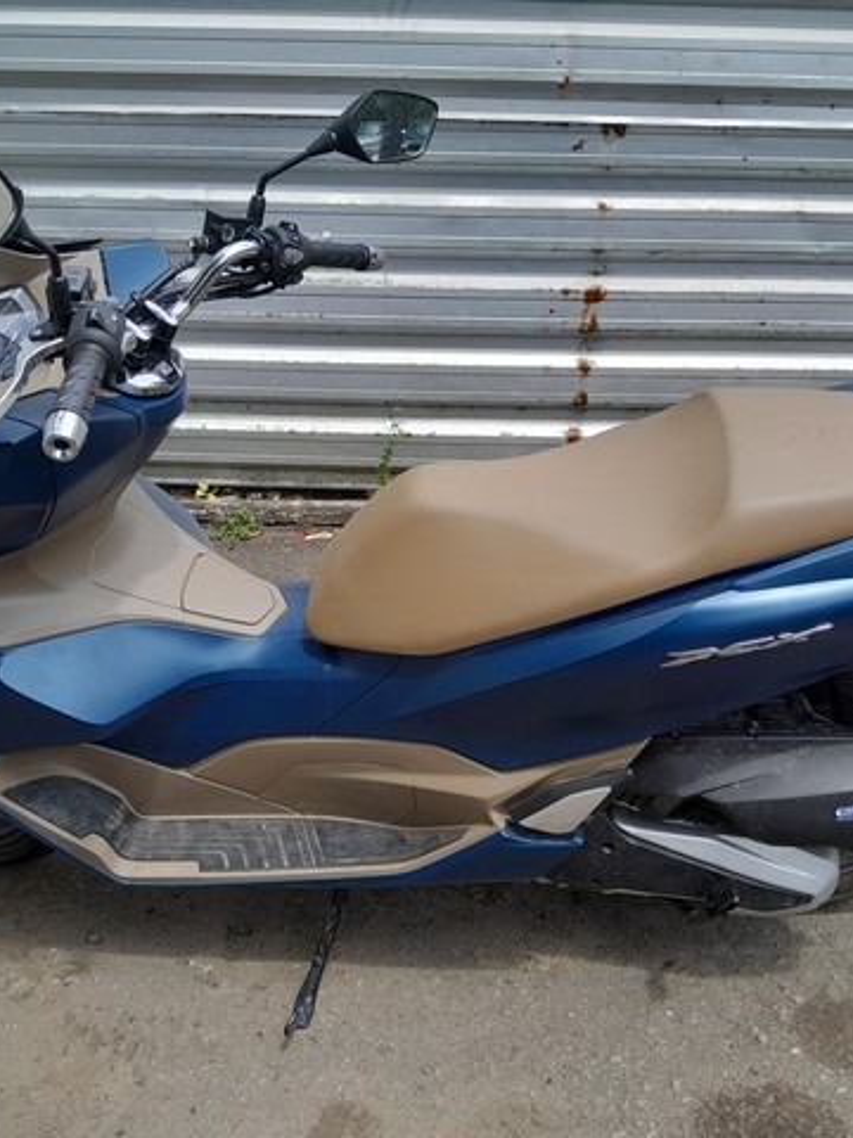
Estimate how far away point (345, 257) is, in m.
1.522
